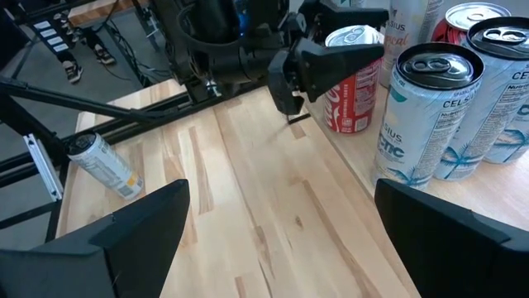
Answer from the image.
1. In a left-right flipped copy of this picture, which side would the slim white can at column 91, row 152 be on relative to the red Coca-Cola can at column 350, row 99, right or left?
Right.
2. To switch this shot from landscape to portrait, suppose you rotate it a quarter turn to the right, clockwise. Would the red Coca-Cola can at column 350, row 99 then sit below or above the black-topped can at column 438, row 69?
Above.
3. To put the slim white can at column 91, row 152 on the opposite side of the black-topped can at column 438, row 69 in the camera's view, should it be moved right or left?
Right.
4. Towing the slim white can at column 91, row 152 and the black-topped can at column 438, row 69 away from the lens together, is the black-topped can at column 438, row 69 the trailing one?
Yes.
